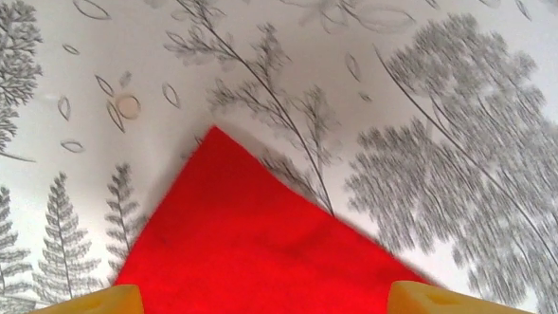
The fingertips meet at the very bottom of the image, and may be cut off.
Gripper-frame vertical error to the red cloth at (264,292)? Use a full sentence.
In gripper coordinates, the vertical correction needed to align with the red cloth at (264,292) is 25 mm down.
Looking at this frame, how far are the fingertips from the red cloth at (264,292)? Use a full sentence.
The gap between the jaw tips and the red cloth at (264,292) is about 37 mm.
